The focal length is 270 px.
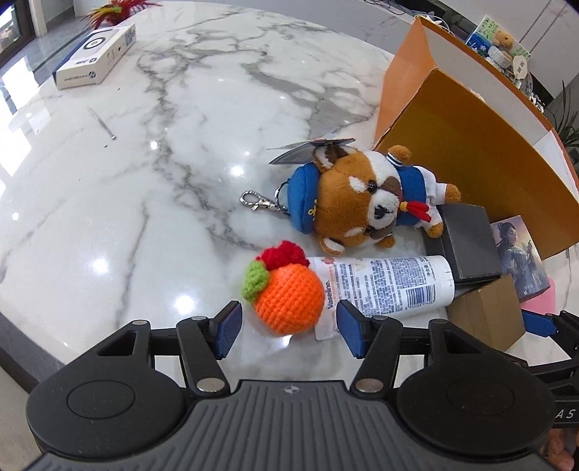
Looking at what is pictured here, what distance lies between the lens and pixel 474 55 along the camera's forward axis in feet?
0.758

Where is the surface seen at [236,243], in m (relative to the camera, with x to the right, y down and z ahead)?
(-0.033, 0.002, 0.177)

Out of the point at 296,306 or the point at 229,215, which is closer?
the point at 296,306

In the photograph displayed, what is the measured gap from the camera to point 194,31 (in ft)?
0.924

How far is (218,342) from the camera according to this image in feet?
0.305

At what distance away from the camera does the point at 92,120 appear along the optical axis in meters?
0.192

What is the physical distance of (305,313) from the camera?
0.143m

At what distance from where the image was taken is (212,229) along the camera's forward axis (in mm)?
177

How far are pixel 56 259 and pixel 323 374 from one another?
203 mm

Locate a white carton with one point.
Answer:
(94,56)

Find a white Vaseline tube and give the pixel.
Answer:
(383, 290)

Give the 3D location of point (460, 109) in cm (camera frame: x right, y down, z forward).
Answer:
(12.9, -9.7, 15.3)

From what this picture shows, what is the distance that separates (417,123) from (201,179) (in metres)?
0.174

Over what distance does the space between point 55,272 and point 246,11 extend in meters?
0.475

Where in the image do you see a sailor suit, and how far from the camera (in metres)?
[414, 186], 0.170 metres

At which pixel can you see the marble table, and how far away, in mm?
[163,180], 184 mm

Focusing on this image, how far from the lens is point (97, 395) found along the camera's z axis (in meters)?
0.046

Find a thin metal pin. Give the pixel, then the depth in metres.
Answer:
(101,123), 0.193 metres

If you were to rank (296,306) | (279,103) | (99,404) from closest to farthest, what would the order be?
(99,404) < (296,306) < (279,103)

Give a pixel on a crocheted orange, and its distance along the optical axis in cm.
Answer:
(287, 302), 14.3 cm

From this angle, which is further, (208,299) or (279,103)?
(279,103)

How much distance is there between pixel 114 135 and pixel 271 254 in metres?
0.178

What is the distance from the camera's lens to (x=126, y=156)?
18.5 centimetres
